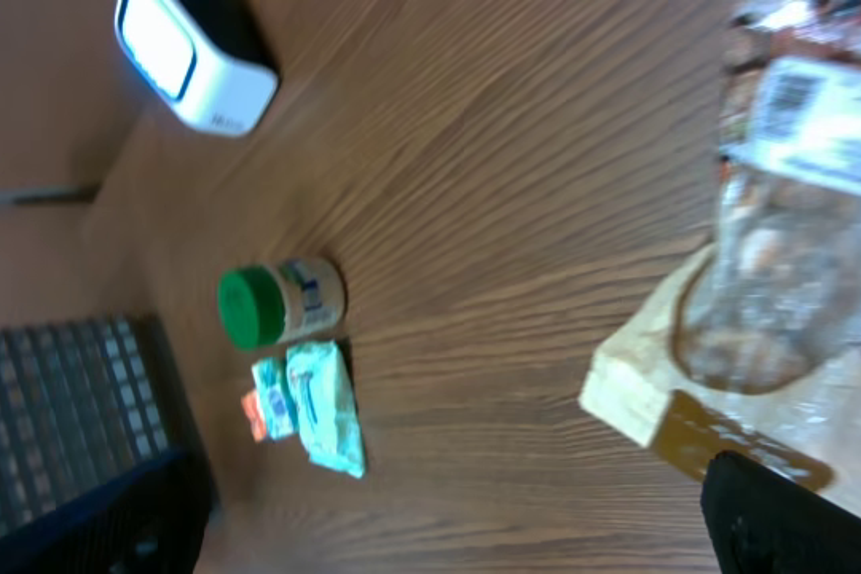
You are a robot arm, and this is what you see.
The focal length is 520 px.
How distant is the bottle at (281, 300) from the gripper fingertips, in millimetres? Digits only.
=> 334
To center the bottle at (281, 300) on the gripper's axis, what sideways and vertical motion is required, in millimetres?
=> 139 left and 105 down
